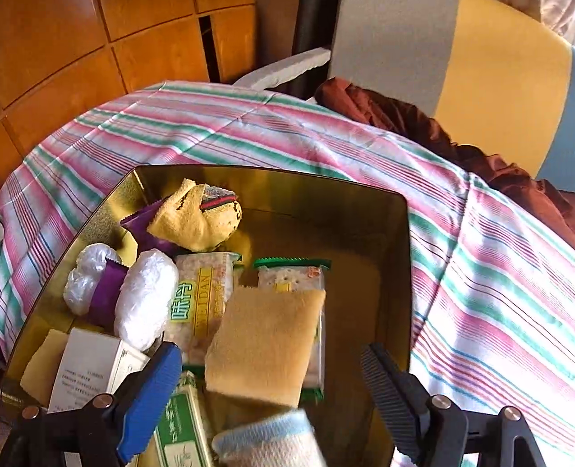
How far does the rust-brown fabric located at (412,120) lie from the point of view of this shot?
I'd say 428 mm.
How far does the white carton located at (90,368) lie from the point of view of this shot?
I'd say 121 mm.
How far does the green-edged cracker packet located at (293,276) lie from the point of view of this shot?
I'd say 206 mm.
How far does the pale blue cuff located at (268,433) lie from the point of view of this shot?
I'd say 115 mm.
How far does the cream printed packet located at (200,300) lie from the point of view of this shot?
I'd say 191 mm.
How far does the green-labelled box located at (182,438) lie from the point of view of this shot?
I'd say 115 mm.
